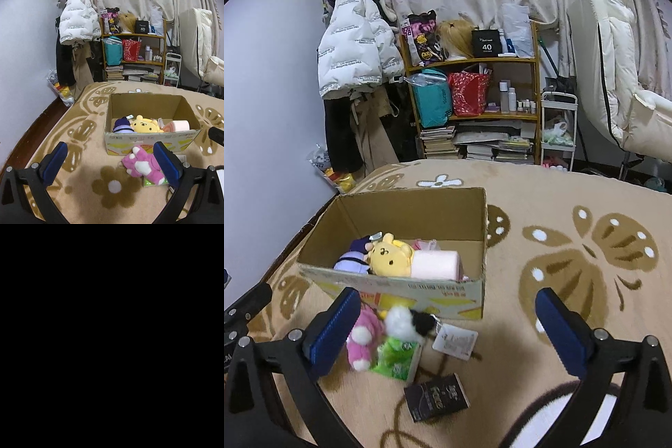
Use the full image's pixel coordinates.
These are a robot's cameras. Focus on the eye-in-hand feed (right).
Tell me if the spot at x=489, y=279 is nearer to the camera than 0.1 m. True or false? False.
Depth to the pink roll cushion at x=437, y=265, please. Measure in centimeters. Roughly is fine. Estimated at 22 cm.
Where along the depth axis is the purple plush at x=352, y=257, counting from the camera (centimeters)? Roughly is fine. It's 29 cm away.
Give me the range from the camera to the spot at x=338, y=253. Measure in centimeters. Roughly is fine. 33 cm.
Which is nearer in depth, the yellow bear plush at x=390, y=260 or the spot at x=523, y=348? The closer one is the spot at x=523, y=348.
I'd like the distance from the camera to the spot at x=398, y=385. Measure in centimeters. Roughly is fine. Looks like 20 cm.
